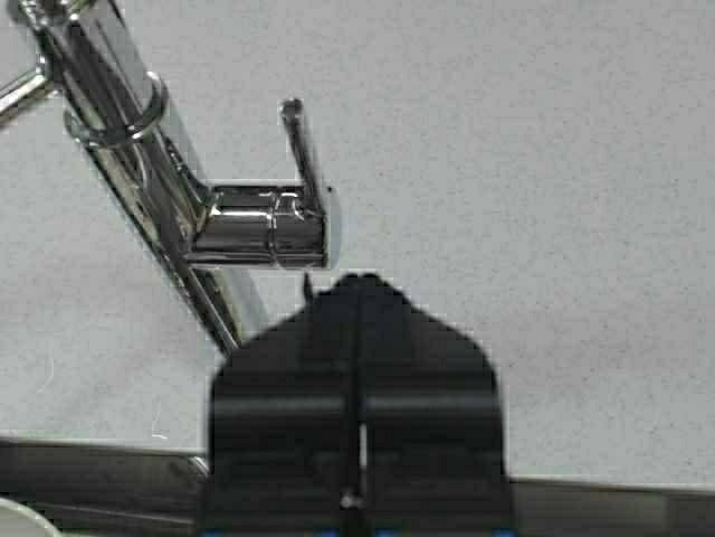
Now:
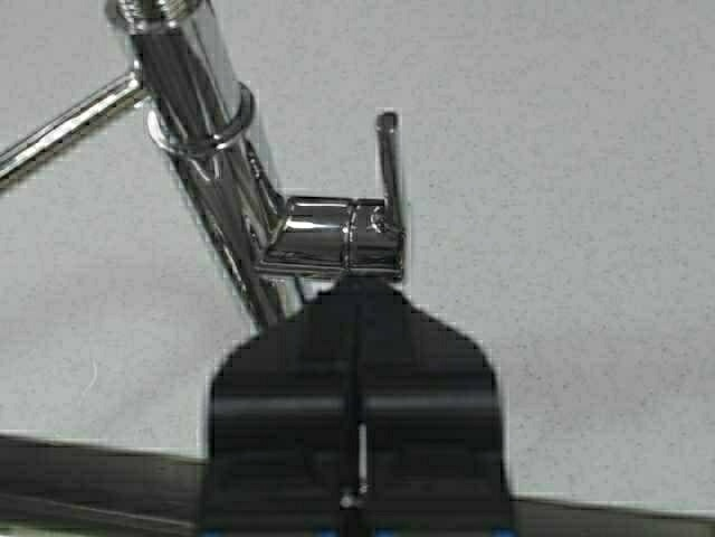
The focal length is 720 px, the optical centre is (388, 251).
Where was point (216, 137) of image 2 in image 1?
[131, 127]
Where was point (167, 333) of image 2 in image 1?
[121, 328]
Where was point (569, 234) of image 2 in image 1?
[514, 217]
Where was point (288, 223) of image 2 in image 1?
[213, 211]
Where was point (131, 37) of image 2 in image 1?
[33, 33]
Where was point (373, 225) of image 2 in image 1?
[295, 211]
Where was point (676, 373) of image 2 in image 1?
[618, 349]
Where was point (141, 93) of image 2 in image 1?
[51, 85]
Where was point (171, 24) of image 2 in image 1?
[73, 17]
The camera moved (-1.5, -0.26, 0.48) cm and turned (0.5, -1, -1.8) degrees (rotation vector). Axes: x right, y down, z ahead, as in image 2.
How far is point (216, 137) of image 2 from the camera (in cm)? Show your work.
Same point in image 1: (131, 127)
Lens distortion: small
Without the rotation = (131, 127) rotated by (-0.5, 1, 1.8) degrees = (149, 126)
Parallax in x = 149 − 216 = -67 px
Pixels from centre = 149 − 388 = -239 px
Depth = (focal length × move right − pixels from centre × move ahead) / parallax = (720 × (-1.5) − (-239) × 0.48) / (-67) = (-1080 − (-114.72)) / (-67) = -965.28 / (-67) = 14.4 cm
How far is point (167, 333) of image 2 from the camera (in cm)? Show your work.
Same point in image 1: (121, 328)
Lens distortion: small
Without the rotation = (121, 328) rotated by (-0.5, 1, 1.8) degrees = (133, 326)
Parallax in x = 133 − 167 = -34 px
Pixels from centre = 133 − 388 = -255 px
Depth = (focal length × move right − pixels from centre × move ahead) / parallax = (720 × (-1.5) − (-255) × 0.48) / (-34) = (-1080 − (-122.4)) / (-34) = -957.6 / (-34) = 28.2 cm
